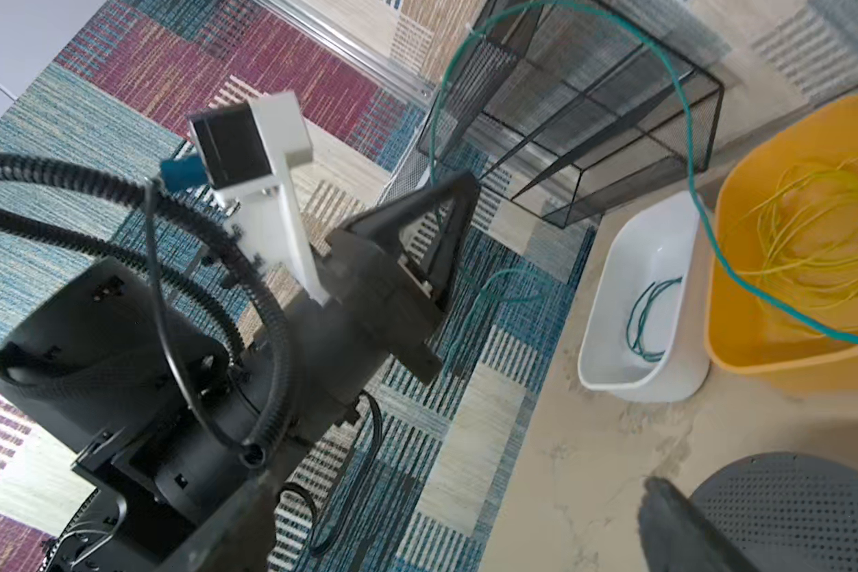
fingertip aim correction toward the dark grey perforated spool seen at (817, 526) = Right by 8.6 inches, then down by 7.1 inches.
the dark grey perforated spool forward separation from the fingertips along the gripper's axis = 4.5 inches.
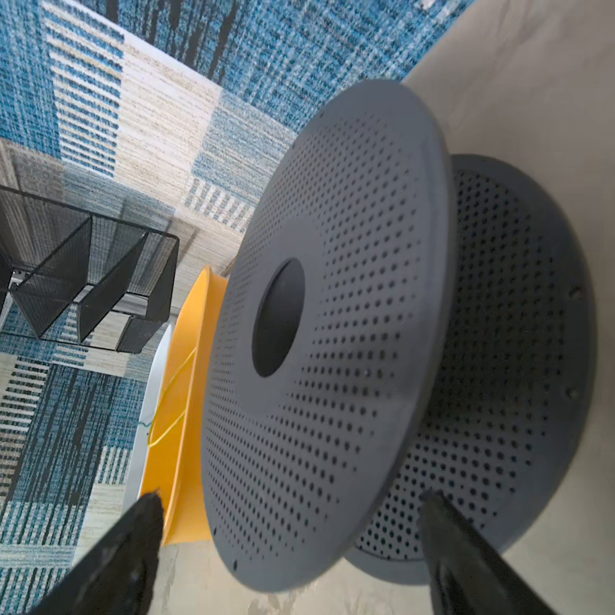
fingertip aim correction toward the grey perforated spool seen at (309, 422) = Right by 0.3 inches, then up by 0.2 inches.
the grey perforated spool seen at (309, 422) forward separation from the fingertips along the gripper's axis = 1.1 inches.
